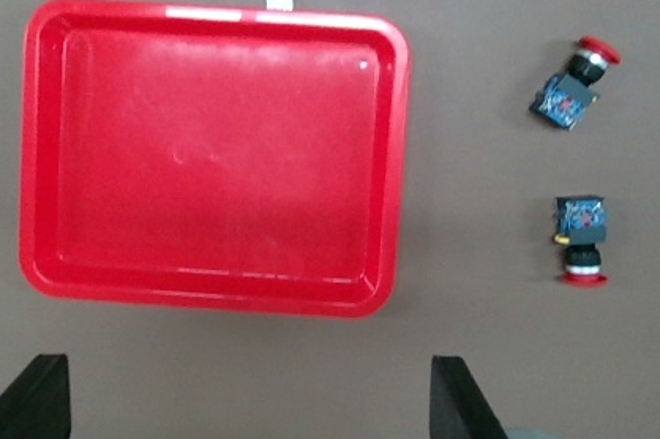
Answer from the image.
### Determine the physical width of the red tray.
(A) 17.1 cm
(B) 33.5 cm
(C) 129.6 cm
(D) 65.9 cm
B

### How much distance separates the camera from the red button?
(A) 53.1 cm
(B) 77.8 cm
A

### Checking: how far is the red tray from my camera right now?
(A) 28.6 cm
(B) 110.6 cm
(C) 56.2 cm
C

